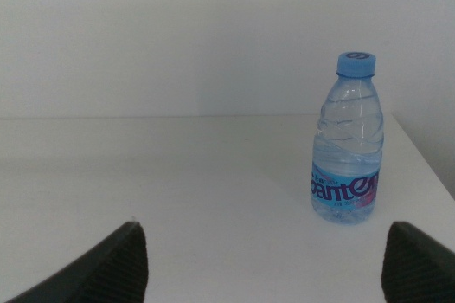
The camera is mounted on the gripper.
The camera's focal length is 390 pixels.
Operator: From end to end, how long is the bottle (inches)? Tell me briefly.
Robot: My estimate is 6.5 inches.
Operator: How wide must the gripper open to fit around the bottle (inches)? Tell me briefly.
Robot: Maybe 2.4 inches.
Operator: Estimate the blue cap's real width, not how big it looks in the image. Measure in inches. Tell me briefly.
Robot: Best guess: 1.2 inches.
